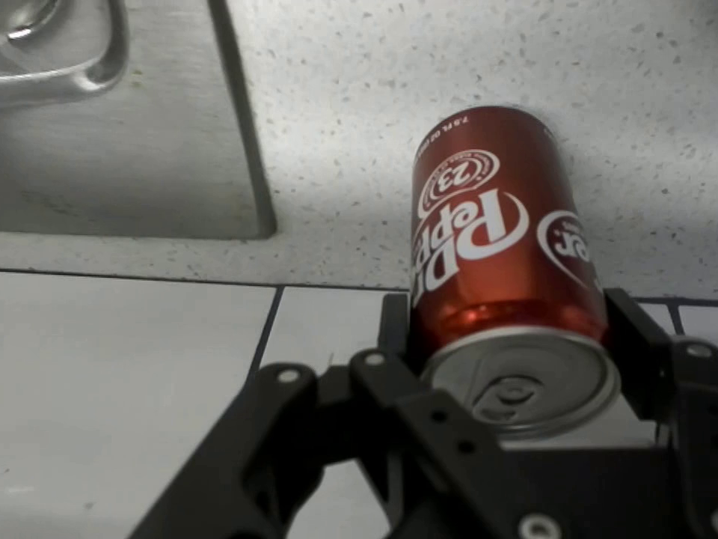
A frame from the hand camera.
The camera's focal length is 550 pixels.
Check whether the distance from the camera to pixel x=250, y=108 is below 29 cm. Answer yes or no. yes
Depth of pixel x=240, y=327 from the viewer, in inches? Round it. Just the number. 11
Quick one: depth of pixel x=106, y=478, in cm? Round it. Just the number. 24
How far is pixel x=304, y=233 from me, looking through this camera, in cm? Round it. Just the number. 27
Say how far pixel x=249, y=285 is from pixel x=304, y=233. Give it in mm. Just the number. 57
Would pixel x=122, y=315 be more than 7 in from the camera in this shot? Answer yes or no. yes
